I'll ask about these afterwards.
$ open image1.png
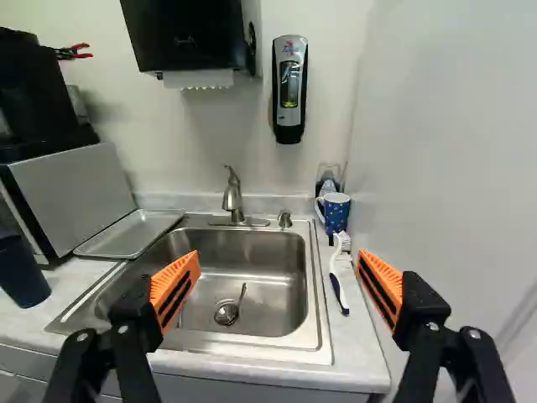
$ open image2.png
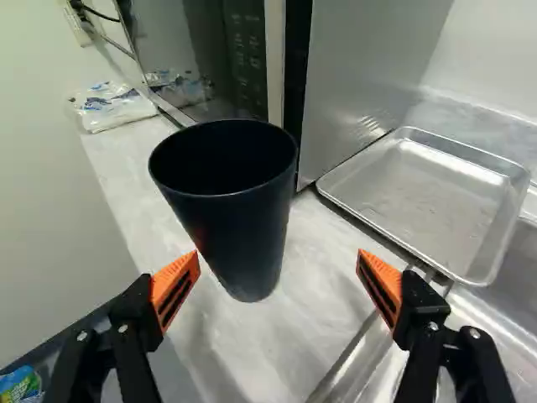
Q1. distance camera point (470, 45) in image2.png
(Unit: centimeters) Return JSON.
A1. {"estimate_cm": 34.9}

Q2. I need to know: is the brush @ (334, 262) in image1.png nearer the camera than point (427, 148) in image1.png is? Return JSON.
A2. {"estimate": false}

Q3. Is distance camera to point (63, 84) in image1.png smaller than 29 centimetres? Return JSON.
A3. {"estimate": false}

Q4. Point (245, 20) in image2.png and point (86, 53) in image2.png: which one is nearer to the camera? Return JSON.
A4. {"estimate": "point (245, 20) in image2.png"}

